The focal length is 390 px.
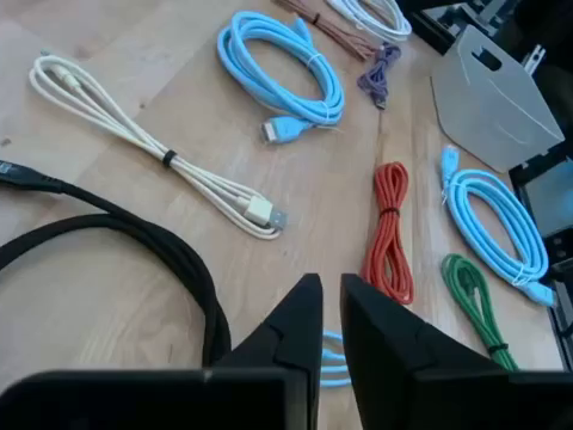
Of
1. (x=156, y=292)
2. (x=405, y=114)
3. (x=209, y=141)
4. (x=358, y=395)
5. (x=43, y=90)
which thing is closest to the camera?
(x=358, y=395)

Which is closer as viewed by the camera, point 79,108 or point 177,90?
point 79,108

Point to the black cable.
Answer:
(152, 235)

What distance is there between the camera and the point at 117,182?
219 mm

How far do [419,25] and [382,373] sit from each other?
744 mm

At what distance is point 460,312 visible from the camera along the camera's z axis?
312 mm

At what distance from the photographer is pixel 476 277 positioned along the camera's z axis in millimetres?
330

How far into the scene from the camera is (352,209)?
31.2 cm

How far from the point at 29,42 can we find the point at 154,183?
0.391 feet

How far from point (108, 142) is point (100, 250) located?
7.1cm

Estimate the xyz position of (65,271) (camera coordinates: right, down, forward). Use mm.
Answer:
(-103, 26, 179)

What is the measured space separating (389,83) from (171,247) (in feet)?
1.283

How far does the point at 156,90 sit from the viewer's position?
0.896 feet

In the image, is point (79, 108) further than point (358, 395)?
Yes

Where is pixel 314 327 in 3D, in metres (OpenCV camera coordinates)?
(0.005, 0.021, 0.073)

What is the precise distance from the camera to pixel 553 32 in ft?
2.121

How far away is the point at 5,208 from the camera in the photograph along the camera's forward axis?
181mm

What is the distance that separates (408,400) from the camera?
5.8 centimetres
